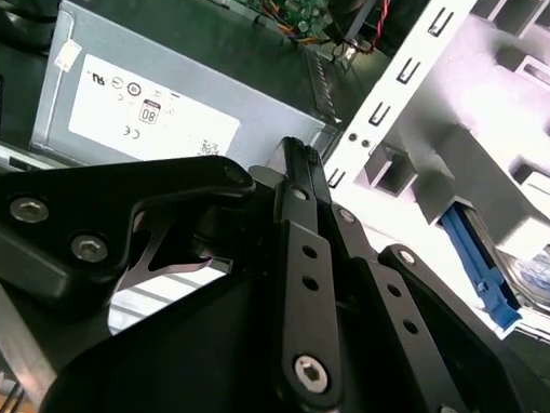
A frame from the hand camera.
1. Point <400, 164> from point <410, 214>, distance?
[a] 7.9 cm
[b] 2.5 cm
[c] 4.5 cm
a
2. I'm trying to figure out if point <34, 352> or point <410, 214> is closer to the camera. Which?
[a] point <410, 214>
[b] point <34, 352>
b
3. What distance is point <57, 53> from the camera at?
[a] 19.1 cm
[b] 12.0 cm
a
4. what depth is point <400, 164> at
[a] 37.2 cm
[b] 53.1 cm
a
